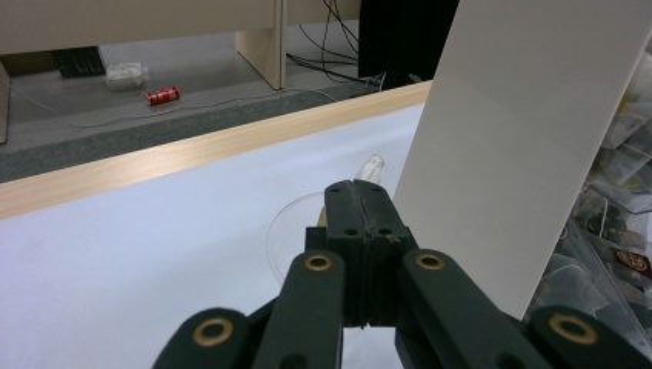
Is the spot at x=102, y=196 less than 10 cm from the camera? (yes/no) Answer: No
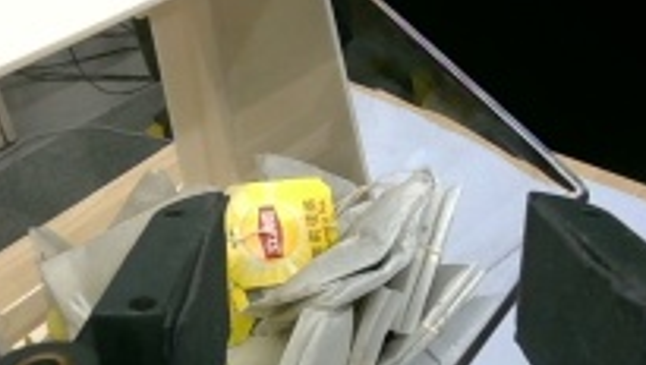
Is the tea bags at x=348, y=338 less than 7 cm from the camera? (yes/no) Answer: No
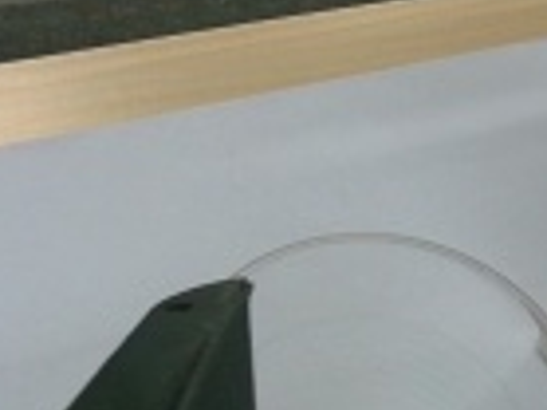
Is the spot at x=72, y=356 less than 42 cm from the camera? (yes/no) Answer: Yes
